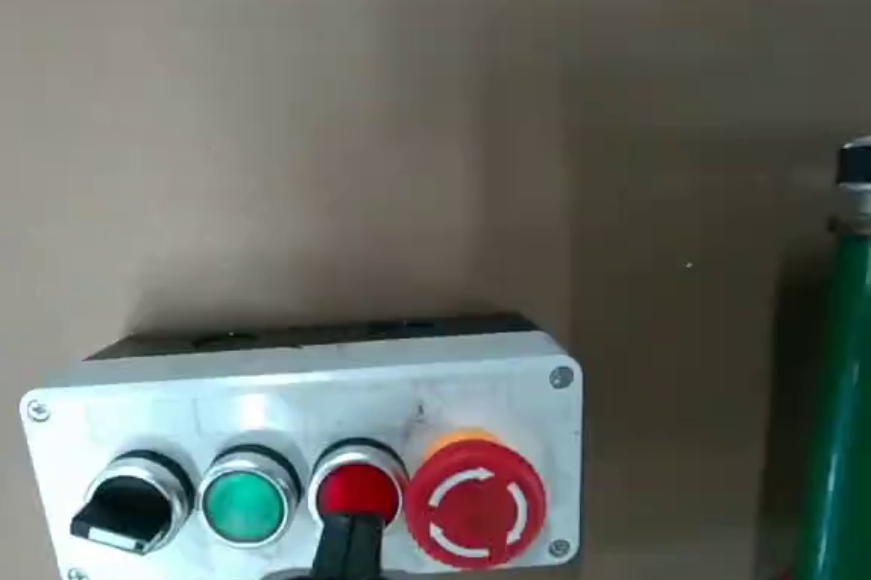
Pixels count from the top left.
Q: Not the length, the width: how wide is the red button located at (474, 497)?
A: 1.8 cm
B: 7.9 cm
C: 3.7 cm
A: C: 3.7 cm
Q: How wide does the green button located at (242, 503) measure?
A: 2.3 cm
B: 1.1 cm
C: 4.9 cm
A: A: 2.3 cm
